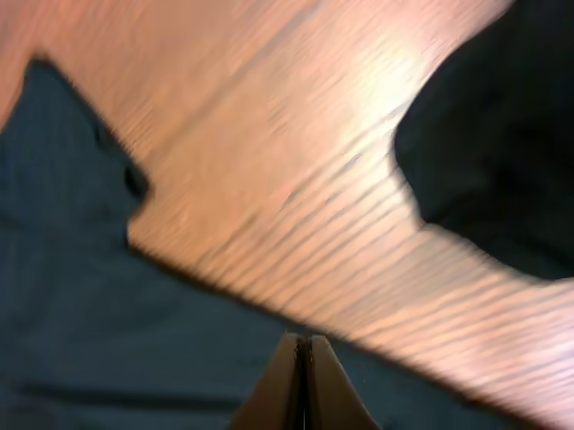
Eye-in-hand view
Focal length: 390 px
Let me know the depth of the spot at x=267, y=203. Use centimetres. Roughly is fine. ~29 cm
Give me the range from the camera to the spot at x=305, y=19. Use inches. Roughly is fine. ~9 in
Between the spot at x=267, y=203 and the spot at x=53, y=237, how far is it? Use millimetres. ~240 mm
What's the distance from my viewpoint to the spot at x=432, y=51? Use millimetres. ~219 mm
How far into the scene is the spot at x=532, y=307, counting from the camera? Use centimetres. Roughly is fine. ~24 cm
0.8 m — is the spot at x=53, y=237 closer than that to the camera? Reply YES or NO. YES
